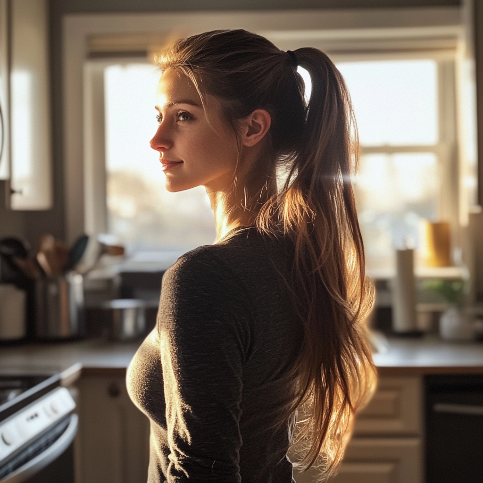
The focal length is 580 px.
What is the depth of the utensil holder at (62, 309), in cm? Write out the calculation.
Edges: (67, 272), (67, 338)
Actual span ≈ 25.2 cm
Span in pixels = 338 - 272 = 66 px
Distance = focal length × actual span / span in pixels = 580 × 25.2 / 66 = 221.5 cm
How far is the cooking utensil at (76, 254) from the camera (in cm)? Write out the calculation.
Edges: (84, 234), (69, 269)
Actual span ≈ 15.4 cm
Span in pixels = √((84 - 69)² + (269 - 234)²) = 38 px
Distance = focal length × actual span / span in pixels = 580 × 15.4 / 38 = 235.1 cm
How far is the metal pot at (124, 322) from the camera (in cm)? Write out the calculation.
Edges: (102, 306), (145, 306)
Actual span ≈ 17.0 cm
Span in pixels = 145 - 102 = 43 px
Distance = focal length × actual span / span in pixels = 580 × 17.0 / 43 = 229.3 cm
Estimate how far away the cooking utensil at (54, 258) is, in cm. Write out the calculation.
Edges: (50, 234), (50, 277)
Actual span ≈ 17.0 cm
Span in pixels = 277 - 234 = 43 px
Distance = focal length × actual span / span in pixels = 580 × 17.0 / 43 = 229.3 cm
